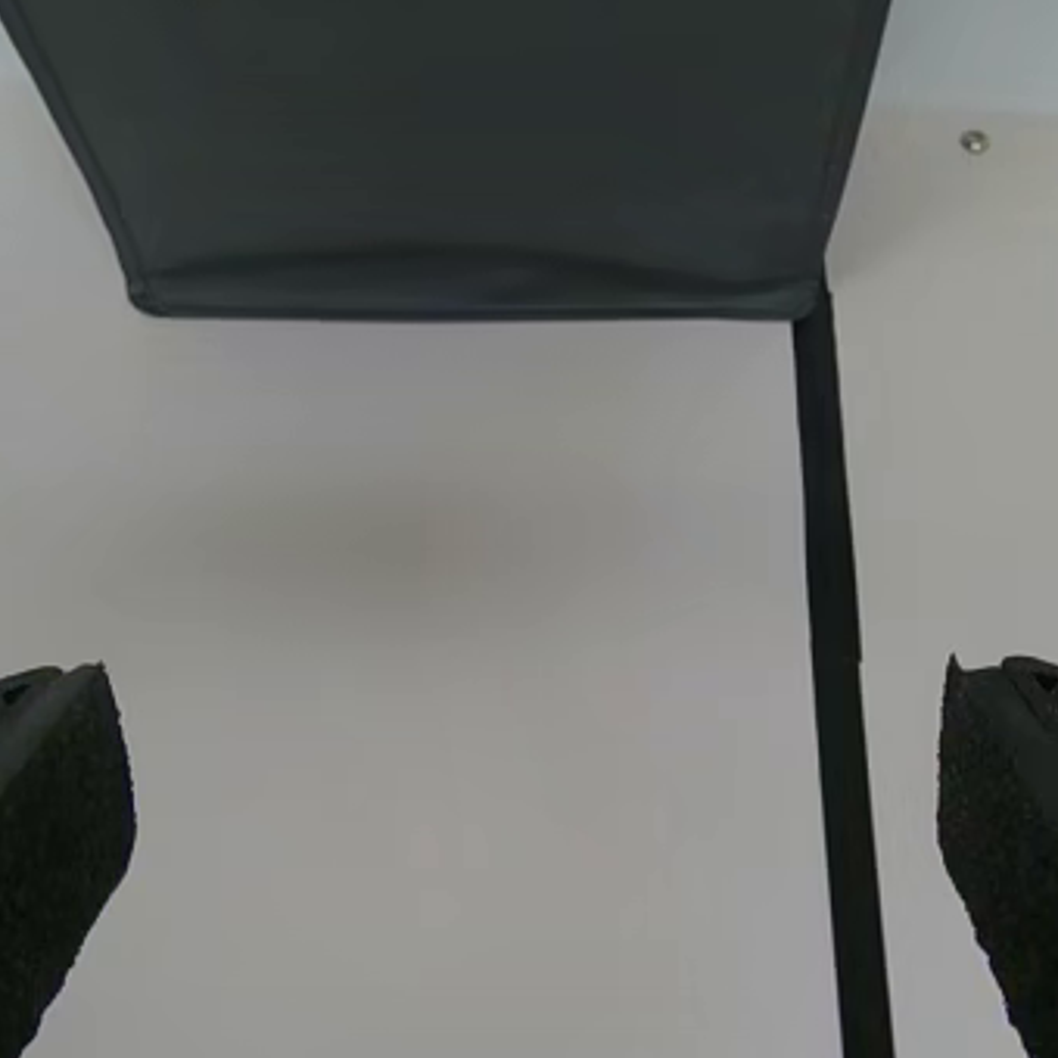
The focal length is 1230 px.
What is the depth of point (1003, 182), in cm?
57.9
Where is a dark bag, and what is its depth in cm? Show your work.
Position in the image: (346, 91)
Edge pixels: (45, 94), (863, 94)
Span in pixels = 863 - 45 = 818 px
Real span ~ 28.9 cm
Distance from the camera = focal length * real span / span in pixels = 1230 * 28.9 / 818 = 43.5 cm
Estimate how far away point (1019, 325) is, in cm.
54.3
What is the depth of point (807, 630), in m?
0.47
